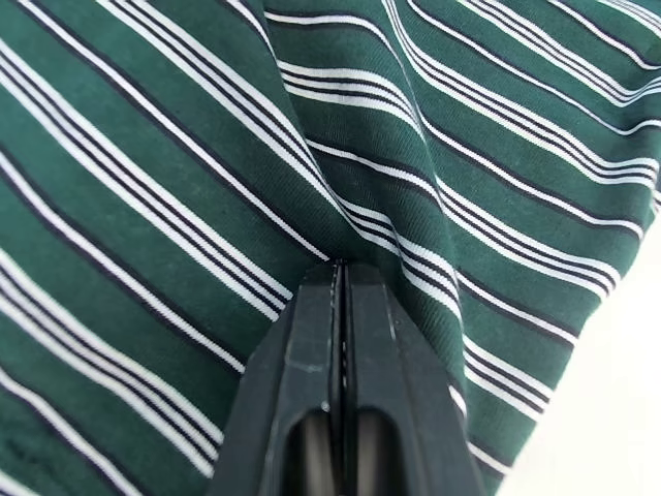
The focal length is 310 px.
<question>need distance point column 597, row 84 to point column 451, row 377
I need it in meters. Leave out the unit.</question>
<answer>0.133</answer>
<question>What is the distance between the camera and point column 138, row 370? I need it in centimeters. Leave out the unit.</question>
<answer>8.4</answer>
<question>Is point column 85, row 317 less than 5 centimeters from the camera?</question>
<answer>No</answer>
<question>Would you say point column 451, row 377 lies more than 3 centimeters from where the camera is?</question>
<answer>Yes</answer>
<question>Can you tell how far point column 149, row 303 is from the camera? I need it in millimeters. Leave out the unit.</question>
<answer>86</answer>
